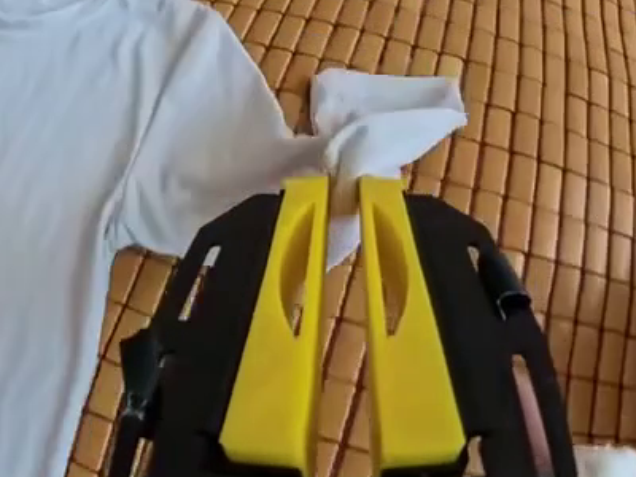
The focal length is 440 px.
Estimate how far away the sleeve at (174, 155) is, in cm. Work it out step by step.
True size ≈ 13.6 cm
Edge pixels: (122, 195), (268, 85)
Size in pixels = √((268 - 122)² + (195 - 85)²) = 183 px
Distance = focal length × true size / size in pixels = 440 × 13.6 / 183 = 32.7 cm
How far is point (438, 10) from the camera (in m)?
0.39
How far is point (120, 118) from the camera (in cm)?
32.6
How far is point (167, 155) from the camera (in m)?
0.32
